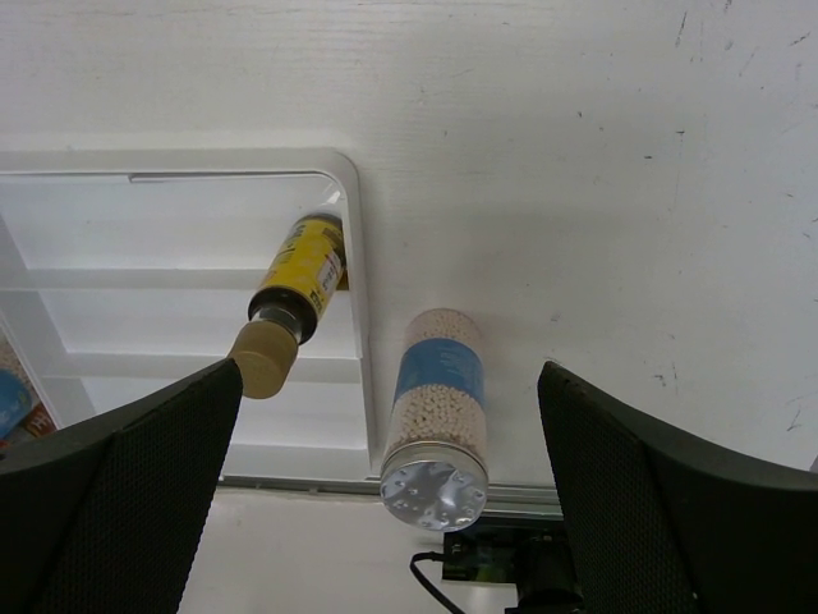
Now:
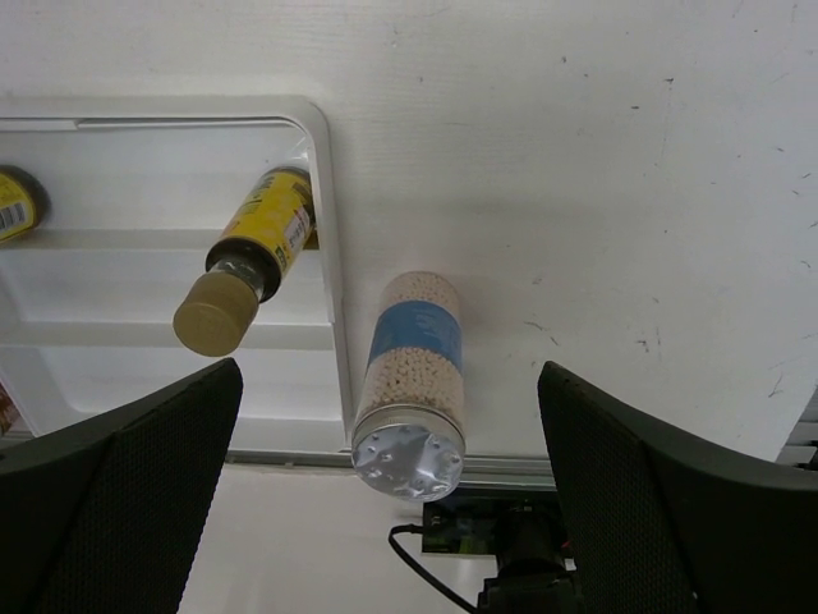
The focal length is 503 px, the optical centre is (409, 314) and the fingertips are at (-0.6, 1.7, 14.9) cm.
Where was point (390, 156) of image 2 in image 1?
[415, 202]
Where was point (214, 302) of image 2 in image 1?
[258, 350]
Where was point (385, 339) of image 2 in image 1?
[411, 376]
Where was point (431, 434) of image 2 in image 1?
[456, 470]
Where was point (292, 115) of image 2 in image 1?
[326, 169]
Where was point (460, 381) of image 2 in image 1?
[483, 418]
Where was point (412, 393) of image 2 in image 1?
[437, 430]
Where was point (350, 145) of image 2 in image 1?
[378, 192]
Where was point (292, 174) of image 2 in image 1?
[322, 221]
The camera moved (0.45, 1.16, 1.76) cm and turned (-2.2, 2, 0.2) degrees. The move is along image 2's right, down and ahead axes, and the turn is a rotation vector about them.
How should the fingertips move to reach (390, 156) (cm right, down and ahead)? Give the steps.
Match in image 1: (415, 202)
Lens distortion: small
With the camera's turn undone = (415, 202) rotated by (2.2, -2, -0.2) degrees = (397, 182)
Parallax in y = 182 - 156 = 26 px
Pixels from centre = 182 - 314 = -132 px
Depth = (focal length × move down - pixels from centre × move ahead) / parallax = (503 × 1.16 - (-132) × 1.76) / 26 = (583.48 - (-232.32)) / 26 = 815.8 / 26 = 31.4 cm
Right of the camera = (x - centre x) × depth / focal length = (390 - 409) × 31.4 / 503 = -1.2 cm
Down from the camera = (y - centre y) × depth / focal length = (156 - 314) × 31.4 / 503 = -9.9 cm
From the fingertips = (right, down, depth) - fingertips = (-1.2, -9.9, 31.4) - (-0.6, 1.7, 14.9) = (-0.6, -11.6, 16.5) cm
If I closed now, would that point be between the fingertips? no
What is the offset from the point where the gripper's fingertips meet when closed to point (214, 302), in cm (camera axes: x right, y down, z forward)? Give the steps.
Match in image 1: (258, 350)
Lens distortion: small
With the camera's turn undone = (258, 350) rotated by (2.2, -2, -0.2) degrees = (239, 331)
Parallax in y = 331 - 302 = 29 px
Pixels from centre = 331 - 314 = 17 px
Depth = (focal length × move down - pixels from centre × move ahead) / parallax = (503 × 1.16 - 17 × 1.76) / 29 = (583.48 - 29.92) / 29 = 553.56 / 29 = 19.1 cm
Right of the camera = (x - centre x) × depth / focal length = (214 - 409) × 19.1 / 503 = -7.4 cm
Down from the camera = (y - centre y) × depth / focal length = (302 - 314) × 19.1 / 503 = -0.5 cm
From the fingertips = (right, down, depth) - fingertips = (-7.4, -0.5, 19.1) - (-0.6, 1.7, 14.9) = (-6.8, -2.2, 4.2) cm
If I closed now, would that point be between the fingertips? no
